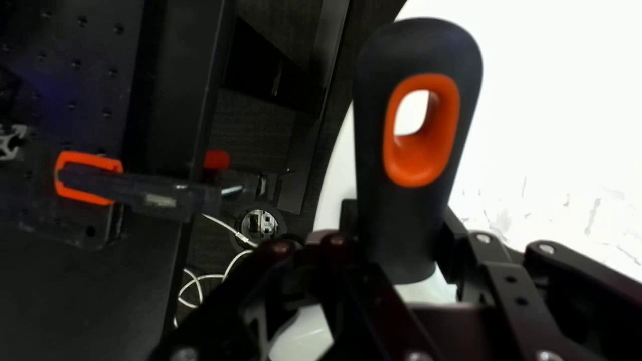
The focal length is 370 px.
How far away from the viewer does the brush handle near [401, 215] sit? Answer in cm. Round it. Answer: 13 cm
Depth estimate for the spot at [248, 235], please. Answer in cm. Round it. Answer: 114 cm
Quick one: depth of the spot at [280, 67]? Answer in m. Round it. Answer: 0.59 m
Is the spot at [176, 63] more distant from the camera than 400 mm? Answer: No
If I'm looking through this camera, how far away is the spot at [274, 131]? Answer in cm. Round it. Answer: 111 cm
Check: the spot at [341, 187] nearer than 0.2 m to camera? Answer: No
